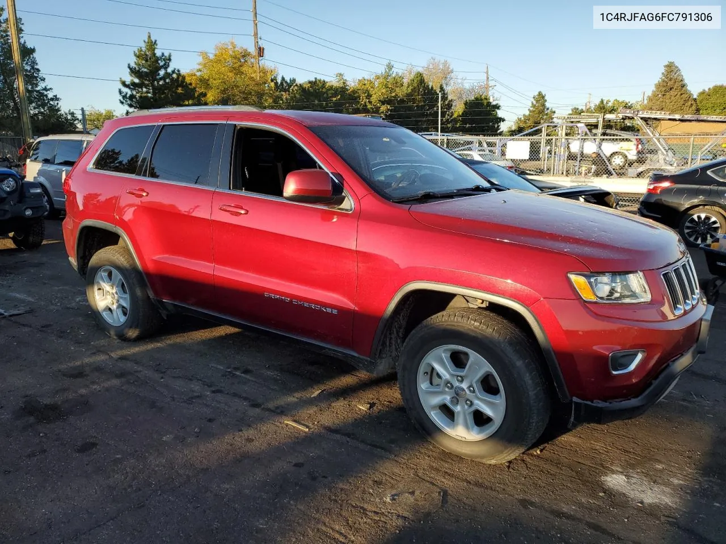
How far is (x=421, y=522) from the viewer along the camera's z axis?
8.50 ft

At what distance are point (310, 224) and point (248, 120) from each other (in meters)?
1.04

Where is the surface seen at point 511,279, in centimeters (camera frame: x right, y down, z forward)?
(74, 4, 278)

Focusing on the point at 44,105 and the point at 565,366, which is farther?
the point at 44,105

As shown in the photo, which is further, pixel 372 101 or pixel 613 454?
pixel 372 101

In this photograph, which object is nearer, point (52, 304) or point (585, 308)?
point (585, 308)

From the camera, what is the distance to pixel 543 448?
326 centimetres

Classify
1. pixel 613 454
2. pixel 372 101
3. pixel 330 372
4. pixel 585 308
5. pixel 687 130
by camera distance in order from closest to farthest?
pixel 585 308 → pixel 613 454 → pixel 330 372 → pixel 687 130 → pixel 372 101

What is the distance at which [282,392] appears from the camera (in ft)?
12.9

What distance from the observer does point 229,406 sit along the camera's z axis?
3.74 metres

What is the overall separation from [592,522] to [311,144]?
2671 mm

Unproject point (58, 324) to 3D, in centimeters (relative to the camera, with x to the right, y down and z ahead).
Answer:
(-291, 51, 533)

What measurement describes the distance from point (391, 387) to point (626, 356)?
5.88ft

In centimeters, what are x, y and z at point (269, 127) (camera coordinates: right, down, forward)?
(-65, -100, 388)

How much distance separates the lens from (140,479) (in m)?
2.91

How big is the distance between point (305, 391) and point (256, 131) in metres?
1.90

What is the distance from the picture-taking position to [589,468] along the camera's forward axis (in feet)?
10.0

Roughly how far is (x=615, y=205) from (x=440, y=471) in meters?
7.53

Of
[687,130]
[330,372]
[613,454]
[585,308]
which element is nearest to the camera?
[585,308]

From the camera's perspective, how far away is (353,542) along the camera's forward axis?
247 centimetres

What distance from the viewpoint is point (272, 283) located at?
3719 millimetres

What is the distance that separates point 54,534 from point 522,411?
2.26m

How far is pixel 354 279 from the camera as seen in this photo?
3.32m
